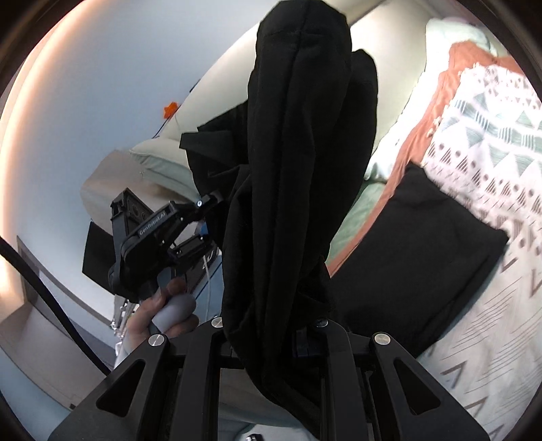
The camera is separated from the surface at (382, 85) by 42 centimeters.
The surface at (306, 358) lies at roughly 7 centimeters from the camera.
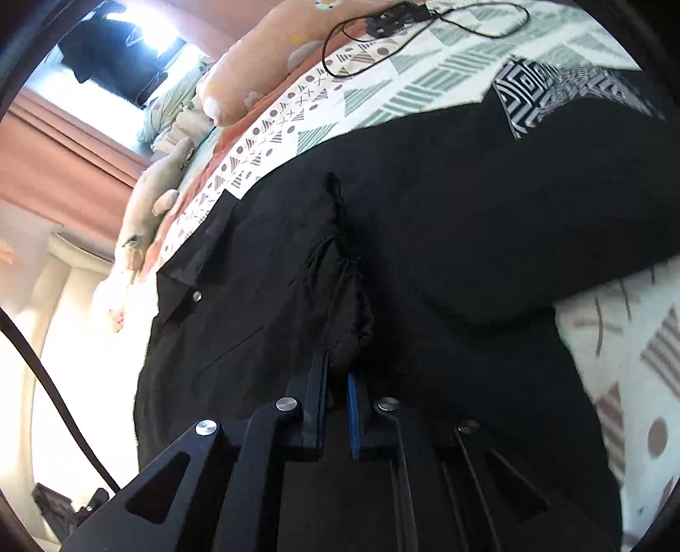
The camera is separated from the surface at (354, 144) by 19 centimeters.
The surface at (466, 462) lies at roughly 5 centimeters from the camera.
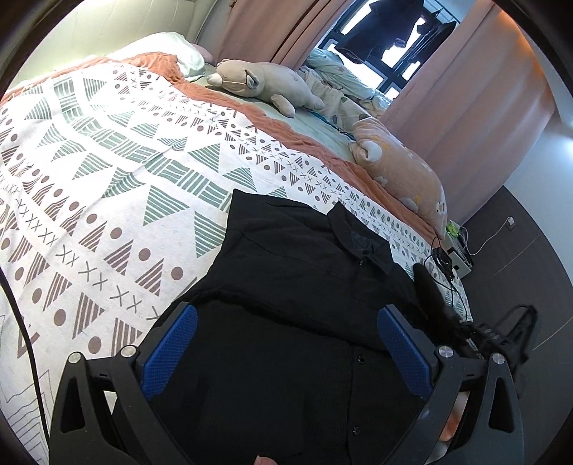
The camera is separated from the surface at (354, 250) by 41 centimeters.
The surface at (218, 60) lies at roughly 94 centimeters from the camera.
